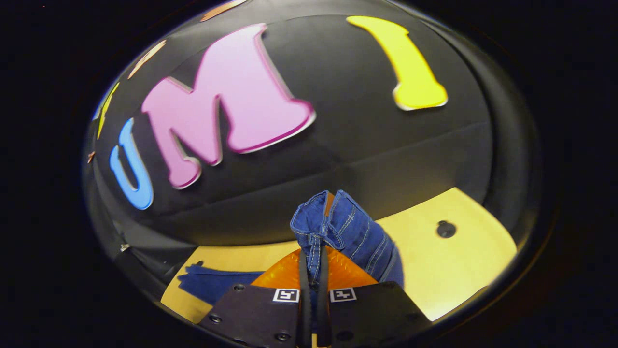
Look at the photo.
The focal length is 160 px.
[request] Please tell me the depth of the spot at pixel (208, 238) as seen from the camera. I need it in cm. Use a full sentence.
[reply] From where the picture was taken, the spot at pixel (208, 238) is about 46.8 centimeters away.
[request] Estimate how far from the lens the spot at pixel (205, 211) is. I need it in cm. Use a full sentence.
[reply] Seen from the camera, the spot at pixel (205, 211) lies at a depth of 37.3 centimeters.
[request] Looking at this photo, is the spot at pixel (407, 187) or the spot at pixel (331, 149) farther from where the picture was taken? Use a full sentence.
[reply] Measured from the camera, the farther of the spot at pixel (407, 187) and the spot at pixel (331, 149) is the spot at pixel (407, 187).
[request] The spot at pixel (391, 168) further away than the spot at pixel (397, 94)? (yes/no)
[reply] yes
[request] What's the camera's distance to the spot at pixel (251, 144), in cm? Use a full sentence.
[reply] The camera is separated from the spot at pixel (251, 144) by 26.9 centimeters.
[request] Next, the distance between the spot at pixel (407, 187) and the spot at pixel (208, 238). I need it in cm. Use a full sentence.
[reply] The estimated distance from the spot at pixel (208, 238) to the spot at pixel (407, 187) is 71.0 centimeters.
